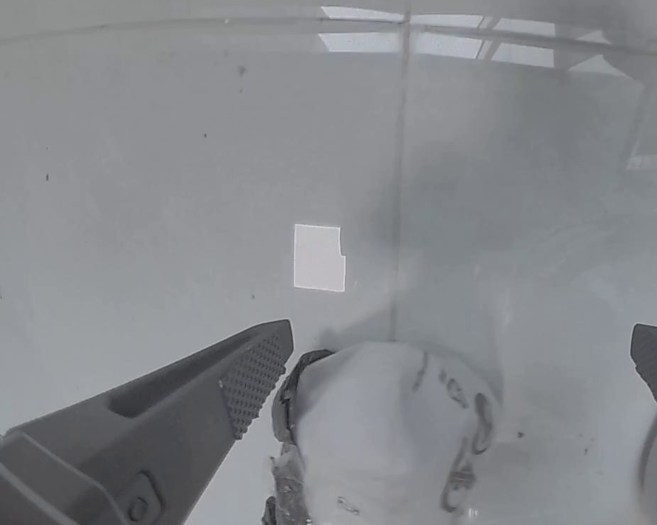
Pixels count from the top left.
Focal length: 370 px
The spot at (x=323, y=135) appears at a camera distance of 16.1 cm.
The camera is separated from the spot at (x=247, y=163) by 17.3 cm.
The camera sees the spot at (x=164, y=291) at a depth of 20.1 cm.
The spot at (x=514, y=453) lies at roughly 18.0 cm from the camera.
The distance between the lens and the spot at (x=573, y=419) is 16.8 cm.
